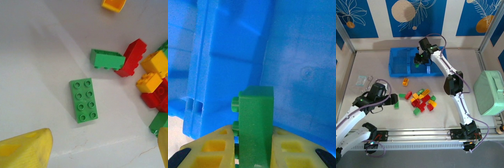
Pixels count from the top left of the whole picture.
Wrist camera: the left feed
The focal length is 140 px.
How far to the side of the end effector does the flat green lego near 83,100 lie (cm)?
3.0 centimeters to the left.
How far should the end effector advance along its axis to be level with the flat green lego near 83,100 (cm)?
Approx. 10.2 centimeters.
